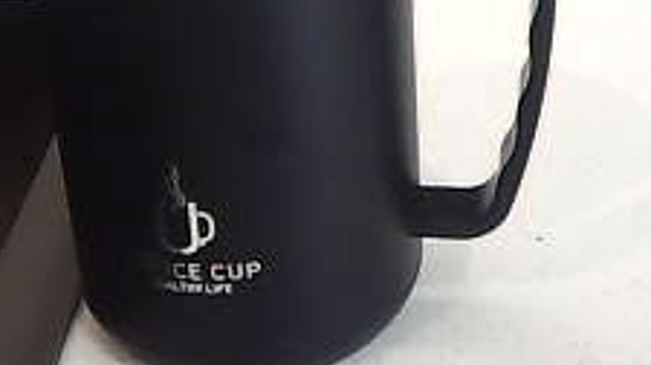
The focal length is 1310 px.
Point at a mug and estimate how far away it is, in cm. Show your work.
Position in the image: (221, 91)
Edge pixels: (58, 127), (552, 45)
Span in the image = √((552 - 58)² + (127 - 45)²) = 501 px
Real span ≈ 10.7 cm
Depth = focal length · real span / span in the image = 1310 · 10.7 / 501 = 28.0 cm
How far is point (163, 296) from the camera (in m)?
0.28
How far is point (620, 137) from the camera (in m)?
0.38
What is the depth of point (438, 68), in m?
0.43
